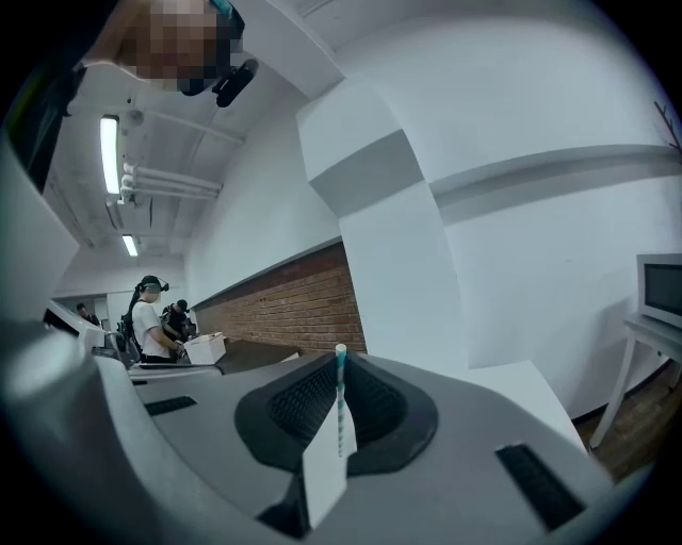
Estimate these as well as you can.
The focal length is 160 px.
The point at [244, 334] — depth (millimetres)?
Close to 1694 mm.
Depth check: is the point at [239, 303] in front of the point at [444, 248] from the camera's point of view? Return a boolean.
False
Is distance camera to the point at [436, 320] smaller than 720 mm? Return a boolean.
True
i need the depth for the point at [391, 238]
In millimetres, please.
It's about 588 mm away.
